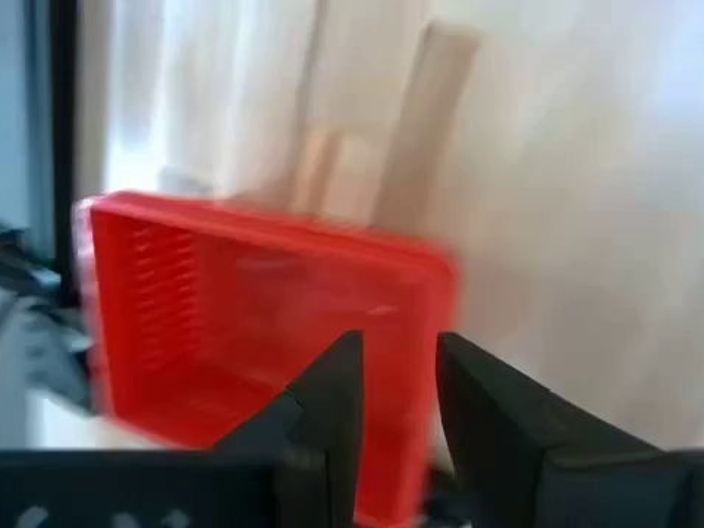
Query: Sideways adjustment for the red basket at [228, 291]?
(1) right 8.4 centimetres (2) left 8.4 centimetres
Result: 2
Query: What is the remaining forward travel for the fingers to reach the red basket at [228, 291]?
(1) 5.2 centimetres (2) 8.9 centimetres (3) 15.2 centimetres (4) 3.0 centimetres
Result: 3
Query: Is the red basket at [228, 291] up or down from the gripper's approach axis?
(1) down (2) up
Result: 1
